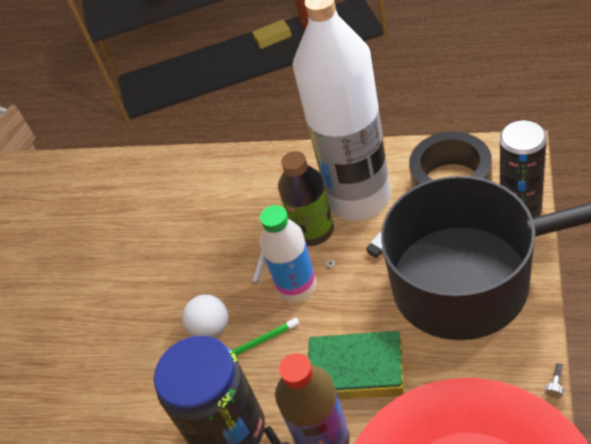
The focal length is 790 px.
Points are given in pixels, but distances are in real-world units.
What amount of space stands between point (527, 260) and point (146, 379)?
18.16 inches

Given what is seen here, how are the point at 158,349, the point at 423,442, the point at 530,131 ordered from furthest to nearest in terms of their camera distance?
the point at 158,349 → the point at 530,131 → the point at 423,442

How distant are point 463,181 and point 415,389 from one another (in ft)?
0.829

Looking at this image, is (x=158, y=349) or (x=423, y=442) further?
(x=158, y=349)

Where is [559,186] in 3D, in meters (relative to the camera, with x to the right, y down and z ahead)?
(0.630, -0.085, 1.863)

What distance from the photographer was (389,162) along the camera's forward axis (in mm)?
1093

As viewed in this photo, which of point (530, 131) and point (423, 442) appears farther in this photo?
point (530, 131)

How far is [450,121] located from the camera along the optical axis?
6.796 feet

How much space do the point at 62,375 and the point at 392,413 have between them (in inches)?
16.10

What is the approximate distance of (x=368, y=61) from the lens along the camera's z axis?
876 mm

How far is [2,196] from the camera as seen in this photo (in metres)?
1.203

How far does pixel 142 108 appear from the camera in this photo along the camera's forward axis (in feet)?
7.638

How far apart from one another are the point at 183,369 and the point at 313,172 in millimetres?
302

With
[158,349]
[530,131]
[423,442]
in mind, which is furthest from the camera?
[158,349]

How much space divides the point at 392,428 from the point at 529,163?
33.5 cm

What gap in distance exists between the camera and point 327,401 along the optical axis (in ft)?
2.480

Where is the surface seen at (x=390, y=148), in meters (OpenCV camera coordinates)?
(0.133, -0.103, 1.110)

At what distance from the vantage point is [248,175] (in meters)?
1.130

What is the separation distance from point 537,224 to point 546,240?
0.109 meters

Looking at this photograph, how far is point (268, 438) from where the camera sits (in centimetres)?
85.1

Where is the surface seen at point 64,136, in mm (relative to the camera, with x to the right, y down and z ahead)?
(-671, -249, 2336)

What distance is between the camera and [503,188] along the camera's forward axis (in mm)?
902
